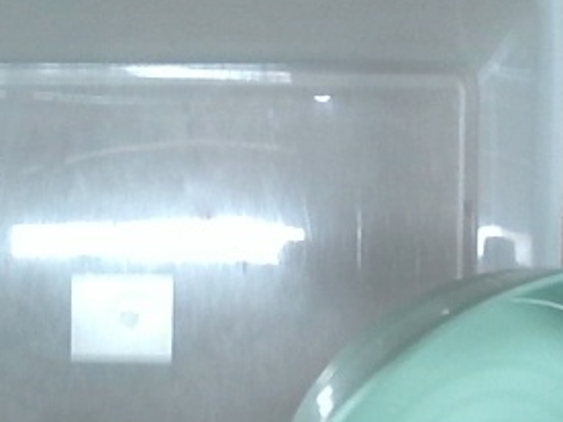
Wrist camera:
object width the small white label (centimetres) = 4.4
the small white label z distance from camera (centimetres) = 34.1
